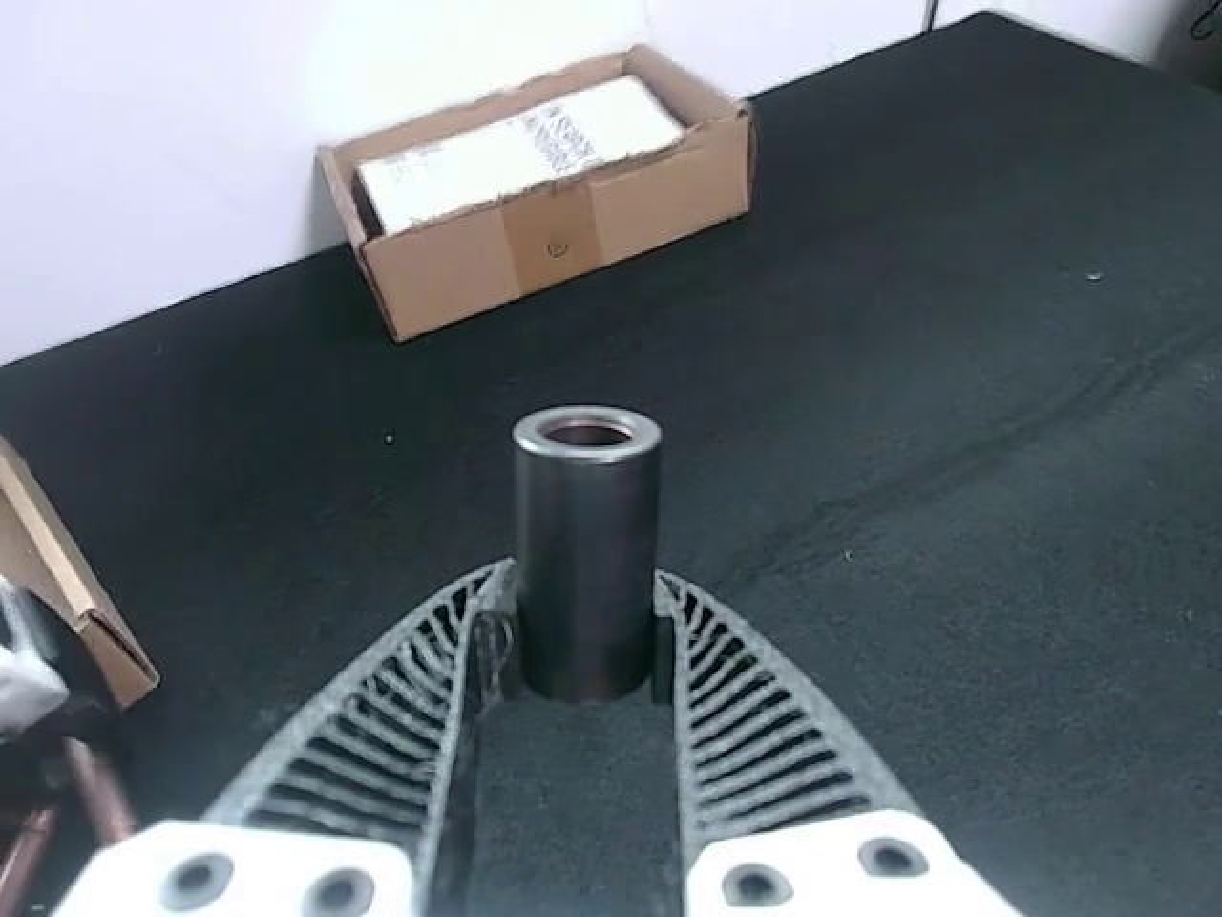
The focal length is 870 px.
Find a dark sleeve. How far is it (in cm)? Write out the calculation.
Location: (587, 518)
Edge pixels: (587, 405), (587, 702)
Apparent size = 702 - 405 = 297 px
Actual size ≈ 4.3 cm
Distance from the camera = focal length × actual size / apparent size = 870 × 4.3 / 297 = 12.6 cm
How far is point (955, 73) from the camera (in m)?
0.481
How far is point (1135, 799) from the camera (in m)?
0.208
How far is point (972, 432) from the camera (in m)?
0.293
